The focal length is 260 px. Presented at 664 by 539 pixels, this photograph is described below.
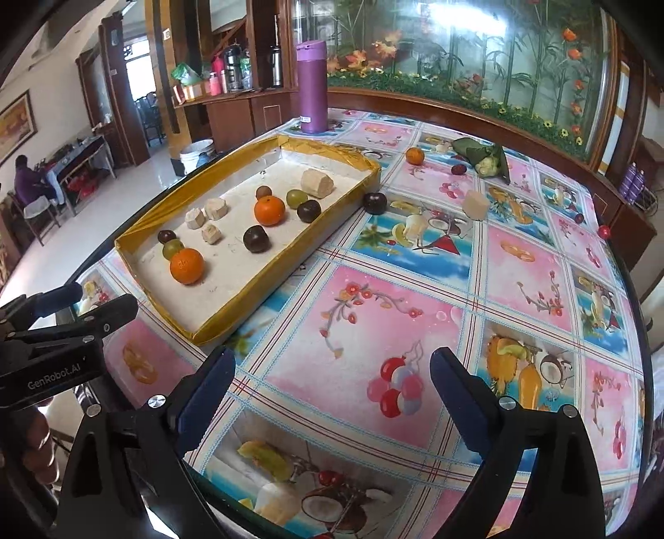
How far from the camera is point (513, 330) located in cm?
18.5

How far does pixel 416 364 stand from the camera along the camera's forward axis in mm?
173

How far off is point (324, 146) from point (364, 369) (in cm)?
30.1

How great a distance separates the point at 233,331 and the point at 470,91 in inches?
55.40

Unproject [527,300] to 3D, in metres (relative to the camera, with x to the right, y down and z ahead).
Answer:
(0.204, 0.025, 0.205)

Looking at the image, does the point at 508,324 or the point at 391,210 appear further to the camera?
the point at 391,210

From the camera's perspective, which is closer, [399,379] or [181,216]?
[399,379]

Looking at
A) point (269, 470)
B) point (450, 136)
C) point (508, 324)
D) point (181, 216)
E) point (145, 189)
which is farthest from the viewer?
point (145, 189)

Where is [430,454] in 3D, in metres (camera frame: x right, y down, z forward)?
(0.065, 0.115, 0.127)

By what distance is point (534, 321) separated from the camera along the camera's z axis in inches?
7.44

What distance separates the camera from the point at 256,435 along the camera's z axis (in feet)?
0.45

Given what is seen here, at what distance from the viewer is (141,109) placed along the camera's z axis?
8.322 ft

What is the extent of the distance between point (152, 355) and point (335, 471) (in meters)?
0.17

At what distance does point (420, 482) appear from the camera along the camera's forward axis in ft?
0.37

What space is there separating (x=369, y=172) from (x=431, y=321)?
21.2 cm

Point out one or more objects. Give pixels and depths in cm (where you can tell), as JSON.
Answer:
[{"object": "red ball", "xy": [604, 231]}, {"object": "dark plum", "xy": [374, 202], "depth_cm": 27.7}, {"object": "purple flask", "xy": [312, 87], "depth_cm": 42.2}, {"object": "pale chunk", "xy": [474, 203], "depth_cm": 27.2}]

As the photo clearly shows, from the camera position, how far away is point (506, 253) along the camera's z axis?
0.25 m

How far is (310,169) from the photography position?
0.995 feet
